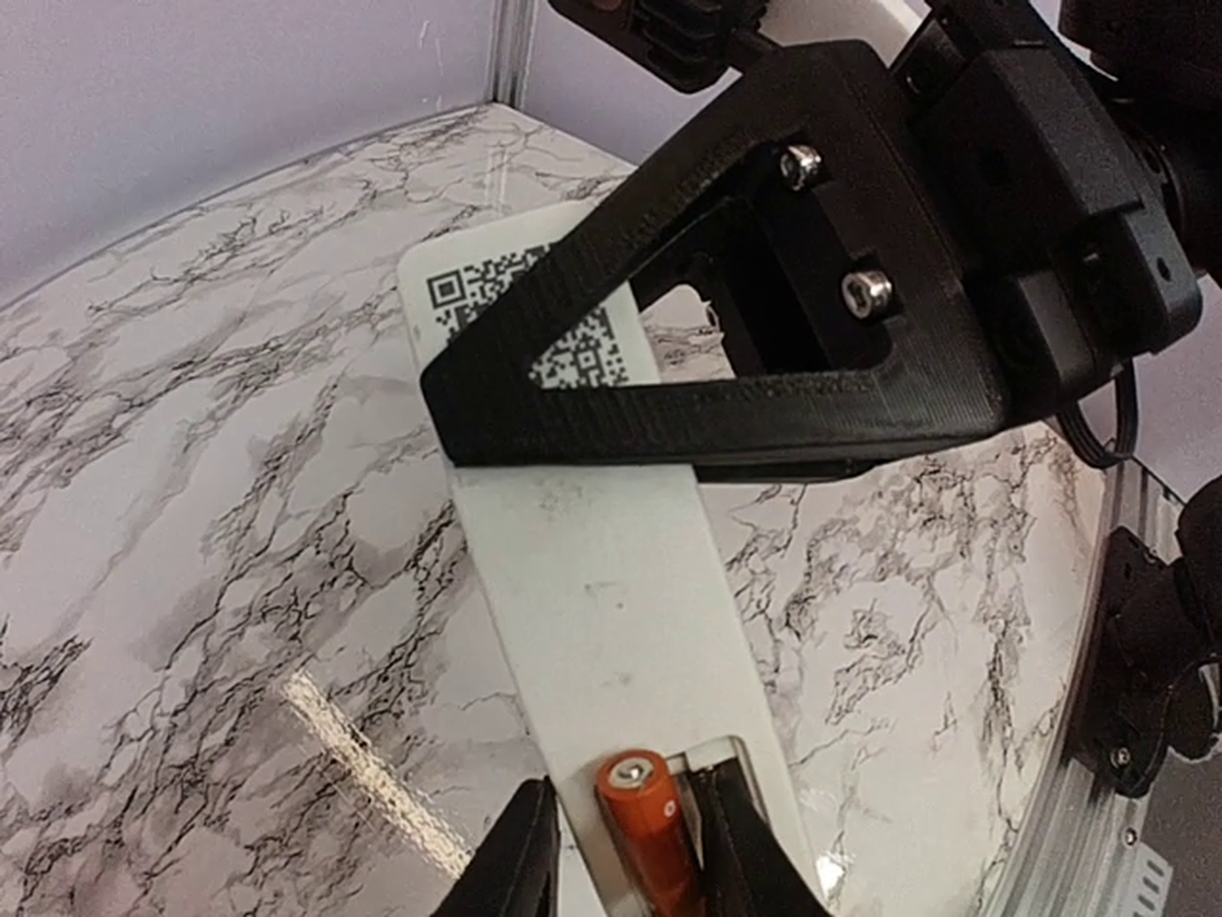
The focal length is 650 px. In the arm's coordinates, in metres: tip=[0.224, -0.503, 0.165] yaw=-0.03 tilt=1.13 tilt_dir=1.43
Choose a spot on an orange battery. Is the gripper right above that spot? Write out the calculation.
Orange battery: pixel (638, 791)
Going straight down, the gripper lands at: (629, 807)
Offset right in the picture ≈ -0.002 m
Offset up in the picture ≈ 0.000 m
Picture right, in the arm's axes = (cos(yaw), sin(yaw)) = (cos(-0.03), sin(-0.03)) = (1.000, -0.030)
Picture up, in the arm's axes = (-sin(yaw), cos(yaw)) = (0.030, 1.000)
Move = offset right × picture right + offset up × picture up = -0.002 × (1.000, -0.030) + 0.000 × (0.030, 1.000) = (-0.002, 0.000) m
New position = tip + move = (0.224, -0.503) + (-0.002, 0.000) = (0.222, -0.503) m
Distance to move = √((-0.002)² + 0.000²) = 0.002 m
Lined up (within 0.02 m)? 0.002 < 0.02, so yes
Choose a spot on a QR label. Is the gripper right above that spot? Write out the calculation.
QR label: pixel (583, 362)
Going straight down, the gripper lands at: (629, 807)
Offset right in the picture ≈ -0.015 m
Offset up in the picture ≈ 0.054 m
Picture right, in the arm's axes = (cos(yaw), sin(yaw)) = (cos(-0.03), sin(-0.03)) = (1.000, -0.030)
Picture up, in the arm's axes = (-sin(yaw), cos(yaw)) = (0.030, 1.000)
Move = offset right × picture right + offset up × picture up = -0.015 × (1.000, -0.030) + 0.054 × (0.030, 1.000) = (-0.013, 0.054) m
New position = tip + move = (0.224, -0.503) + (-0.013, 0.054) = (0.211, -0.449) m
Distance to move = √((-0.013)² + 0.054²) = 0.056 m
Lined up (within 0.02 m)? 0.056 ≥ 0.02, so no
